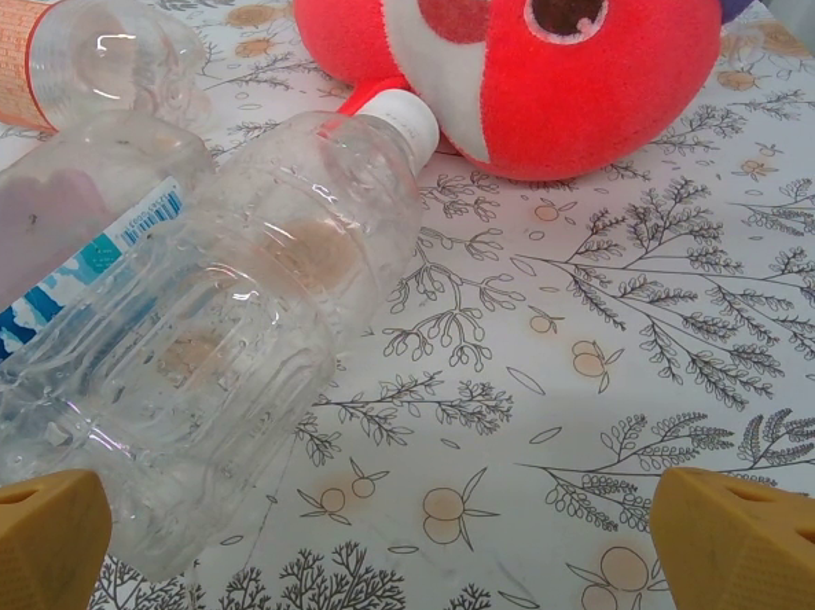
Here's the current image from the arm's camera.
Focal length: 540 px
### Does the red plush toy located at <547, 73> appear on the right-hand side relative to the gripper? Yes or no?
Yes

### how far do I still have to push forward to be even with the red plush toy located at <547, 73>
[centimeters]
Approx. 11 cm

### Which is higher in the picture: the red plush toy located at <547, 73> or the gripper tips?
The red plush toy located at <547, 73>

